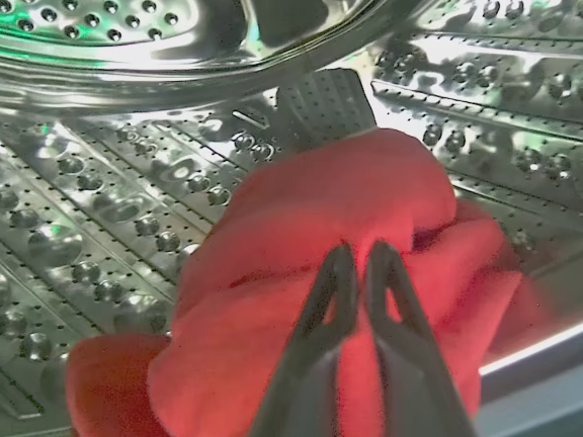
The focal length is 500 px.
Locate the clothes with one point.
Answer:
(297,221)

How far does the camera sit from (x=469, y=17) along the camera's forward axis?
352mm

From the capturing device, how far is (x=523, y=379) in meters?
0.149

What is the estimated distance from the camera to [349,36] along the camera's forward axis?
1.303 ft

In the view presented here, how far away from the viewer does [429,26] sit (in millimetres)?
372

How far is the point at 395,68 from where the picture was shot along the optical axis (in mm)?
369

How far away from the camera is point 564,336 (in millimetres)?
145

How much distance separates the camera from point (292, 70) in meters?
0.399
